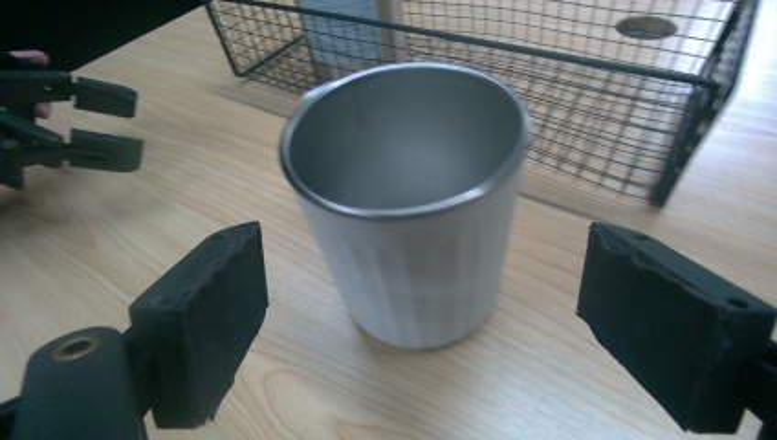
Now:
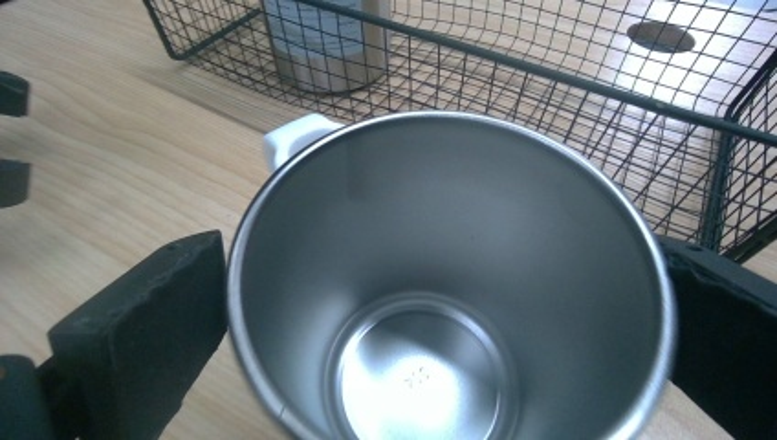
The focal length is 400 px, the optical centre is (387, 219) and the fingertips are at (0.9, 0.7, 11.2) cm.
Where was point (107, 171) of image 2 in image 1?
[190, 156]
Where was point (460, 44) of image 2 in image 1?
[457, 36]
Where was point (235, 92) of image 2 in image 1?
[285, 97]
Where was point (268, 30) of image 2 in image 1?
[308, 43]
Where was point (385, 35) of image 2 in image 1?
[397, 36]
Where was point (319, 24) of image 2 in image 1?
[344, 32]
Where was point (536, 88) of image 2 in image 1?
[519, 64]
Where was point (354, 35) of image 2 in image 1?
[369, 37]
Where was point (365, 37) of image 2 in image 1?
[378, 38]
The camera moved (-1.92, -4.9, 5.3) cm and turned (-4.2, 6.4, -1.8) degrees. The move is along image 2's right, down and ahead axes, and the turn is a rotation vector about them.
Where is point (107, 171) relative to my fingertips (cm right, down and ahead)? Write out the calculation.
In image 1: (190, 156)
Lens distortion: small
With the camera's turn undone = (190, 156) rotated by (4.2, -6.4, 1.8) degrees = (130, 113)
Disparity in y = 113 - 171 = -58 px
Pixels from centre = 113 - 219 = -106 px
Depth = (focal length · move down - pixels from centre · move ahead) / disparity = (400 · (-4.9) - (-106) · 5.3) / (-58) = (-1960 - (-561.8)) / (-58) = -1398.2 / (-58) = 24.1 cm
Right of the camera ≈ -17.1 cm
Down from the camera ≈ -2.9 cm
Offset = (right, down, depth) - fingertips = (-17.1, -2.9, 24.1) - (0.9, 0.7, 11.2) = (-18.0, -3.6, 12.9) cm
Would closing now pinch that exact spot? no
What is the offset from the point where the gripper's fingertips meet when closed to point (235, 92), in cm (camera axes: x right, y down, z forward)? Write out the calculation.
In image 1: (285, 97)
Lens distortion: small
With the camera's turn undone = (285, 97) rotated by (4.2, -6.4, 1.8) degrees = (237, 55)
Disparity in y = 55 - 92 = -37 px
Pixels from centre = 55 - 219 = -164 px
Depth = (focal length · move down - pixels from centre · move ahead) / disparity = (400 · (-4.9) - (-164) · 5.3) / (-37) = (-1960 - (-869.2)) / (-37) = -1090.8 / (-37) = 29.5 cm
Right of the camera = (x - centre x) · depth / focal length = (235 - 387) · 29.5 / 400 = -11.2 cm
Down from the camera = (y - centre y) · depth / focal length = (92 - 219) · 29.5 / 400 = -9.4 cm
Offset = (right, down, depth) - fingertips = (-11.2, -9.4, 29.5) - (0.9, 0.7, 11.2) = (-12.1, -10.1, 18.3) cm
Would closing now pinch that exact spot? no
